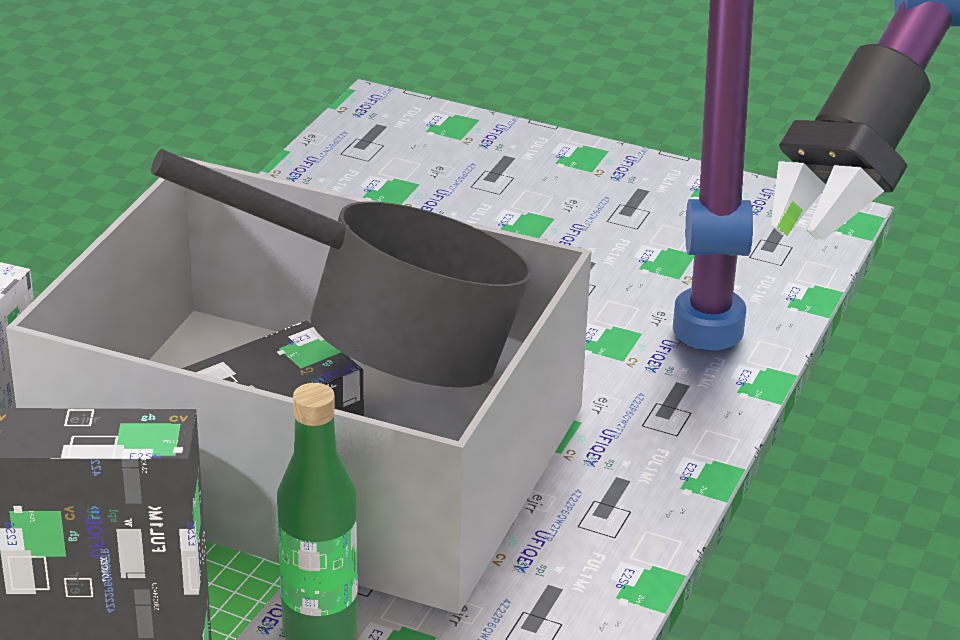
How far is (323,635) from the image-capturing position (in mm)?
1650

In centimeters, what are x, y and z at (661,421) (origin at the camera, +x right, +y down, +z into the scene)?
(16.4, 9.2, 191.7)

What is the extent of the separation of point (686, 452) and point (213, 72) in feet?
7.310

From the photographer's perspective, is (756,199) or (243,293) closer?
(243,293)

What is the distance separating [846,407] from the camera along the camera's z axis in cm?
311.7

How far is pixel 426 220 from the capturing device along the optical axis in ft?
6.112

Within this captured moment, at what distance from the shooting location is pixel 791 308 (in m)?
2.071

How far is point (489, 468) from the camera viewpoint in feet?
5.534

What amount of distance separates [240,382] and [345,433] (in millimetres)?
227

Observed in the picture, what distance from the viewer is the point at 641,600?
1.719m

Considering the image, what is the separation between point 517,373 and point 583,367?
0.697ft

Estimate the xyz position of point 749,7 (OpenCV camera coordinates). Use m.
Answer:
(0.240, -0.279, 1.886)

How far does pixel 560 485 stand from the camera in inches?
72.37

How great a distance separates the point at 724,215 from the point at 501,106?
193.1 cm

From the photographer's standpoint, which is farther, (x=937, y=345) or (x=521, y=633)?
(x=937, y=345)

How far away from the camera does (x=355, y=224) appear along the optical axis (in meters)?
1.826

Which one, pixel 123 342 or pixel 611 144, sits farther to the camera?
pixel 611 144
